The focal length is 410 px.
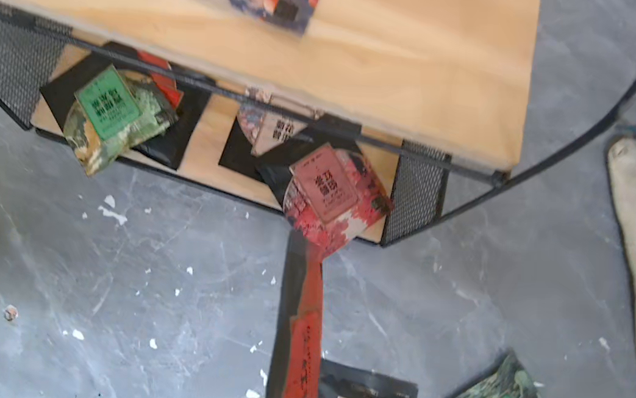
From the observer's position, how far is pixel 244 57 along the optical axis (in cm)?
17.5

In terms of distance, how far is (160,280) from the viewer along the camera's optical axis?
0.300m

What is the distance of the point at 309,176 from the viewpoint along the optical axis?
32.3 centimetres

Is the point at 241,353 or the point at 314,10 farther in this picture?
the point at 241,353

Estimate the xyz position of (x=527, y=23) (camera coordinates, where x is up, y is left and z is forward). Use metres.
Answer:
(0.078, -0.097, 0.213)

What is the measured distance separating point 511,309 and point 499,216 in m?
0.072

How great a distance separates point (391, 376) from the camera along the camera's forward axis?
0.323 meters

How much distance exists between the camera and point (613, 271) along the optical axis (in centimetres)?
39.0

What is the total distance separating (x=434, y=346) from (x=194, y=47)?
10.82 inches

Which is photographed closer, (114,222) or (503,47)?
(503,47)

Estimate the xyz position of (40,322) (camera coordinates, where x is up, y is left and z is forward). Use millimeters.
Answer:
(-84, 203, 273)

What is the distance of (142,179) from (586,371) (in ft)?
1.253

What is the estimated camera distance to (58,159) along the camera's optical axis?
11.96 inches

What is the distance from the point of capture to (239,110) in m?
0.331

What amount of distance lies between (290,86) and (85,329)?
9.10 inches

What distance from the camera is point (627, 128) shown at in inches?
16.51

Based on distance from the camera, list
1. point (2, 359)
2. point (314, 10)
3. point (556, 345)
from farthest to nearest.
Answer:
point (556, 345)
point (2, 359)
point (314, 10)

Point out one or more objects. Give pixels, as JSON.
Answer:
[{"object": "red tea bag", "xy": [301, 325]}]
